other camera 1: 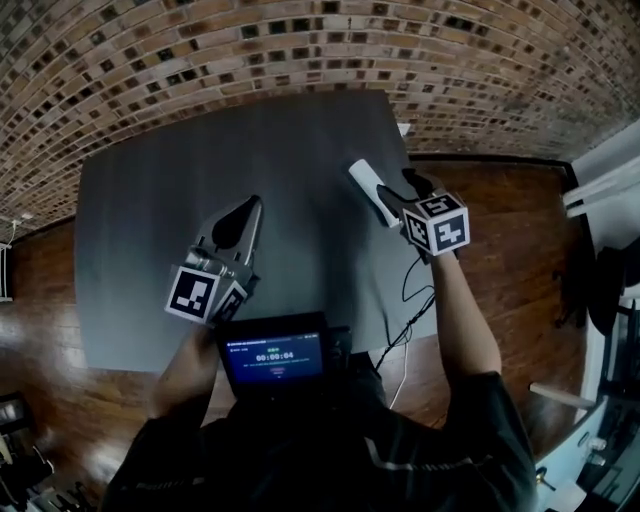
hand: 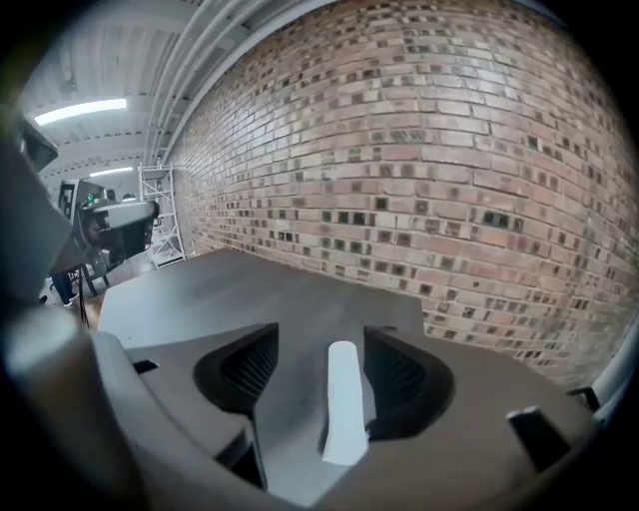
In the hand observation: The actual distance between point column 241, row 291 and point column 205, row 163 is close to 1.453 meters.
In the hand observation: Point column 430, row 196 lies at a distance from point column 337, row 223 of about 0.362 meters.
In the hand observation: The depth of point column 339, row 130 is 0.493 meters.
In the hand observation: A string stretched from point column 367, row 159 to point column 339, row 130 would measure 0.173 meters.
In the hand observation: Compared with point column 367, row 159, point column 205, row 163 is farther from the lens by 0.646 meters.
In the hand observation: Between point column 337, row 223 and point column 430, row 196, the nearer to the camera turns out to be point column 430, row 196.
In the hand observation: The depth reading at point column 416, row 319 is 0.360 meters.
